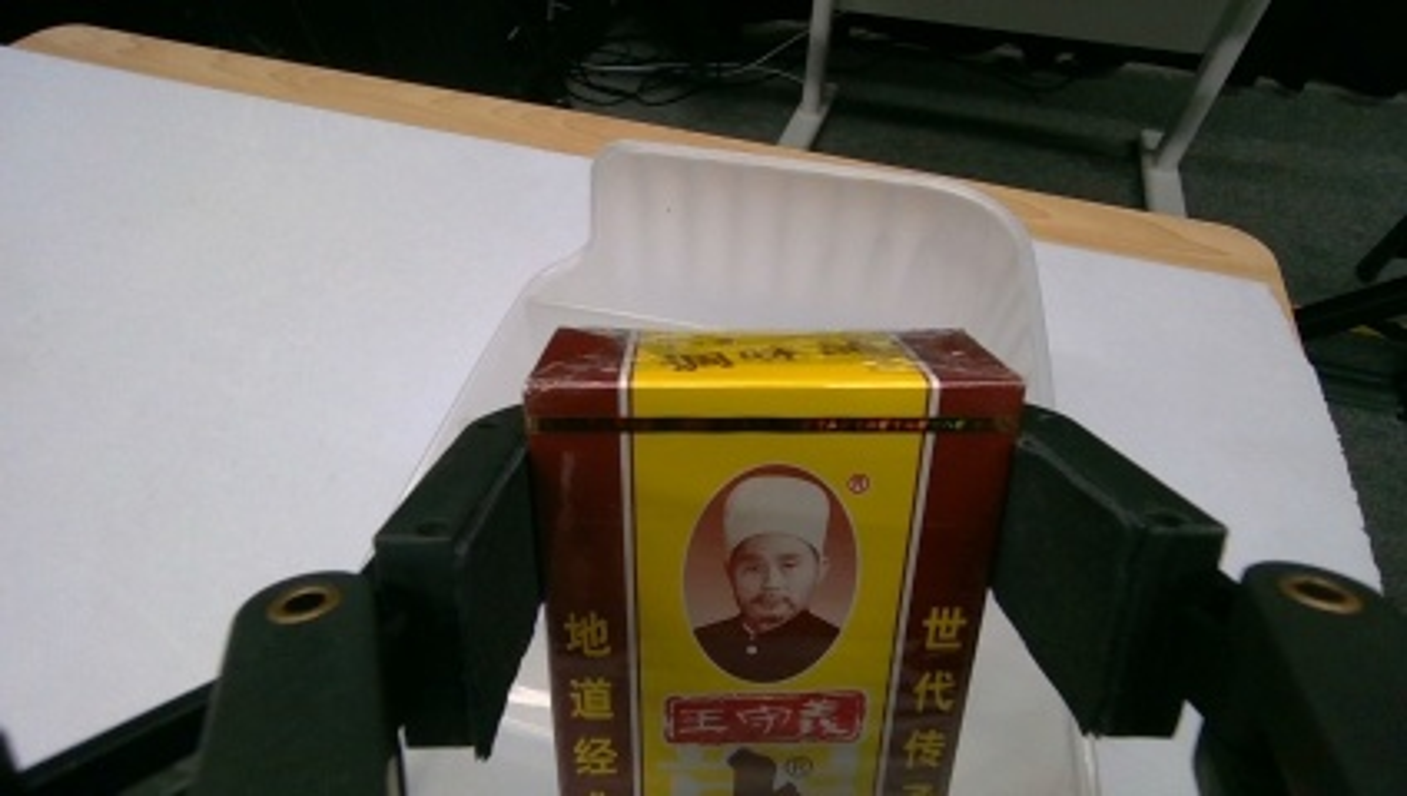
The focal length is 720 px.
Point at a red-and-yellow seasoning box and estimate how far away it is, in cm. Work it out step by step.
Location: (768, 465)
Endpoints: (545, 562), (987, 562)
Span in pixels = 987 - 545 = 442 px
Real span: about 5.4 cm
Depth = focal length * real span / span in pixels = 720 * 5.4 / 442 = 8.8 cm
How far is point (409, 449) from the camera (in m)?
0.257
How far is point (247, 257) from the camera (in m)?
0.320
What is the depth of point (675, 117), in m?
1.635
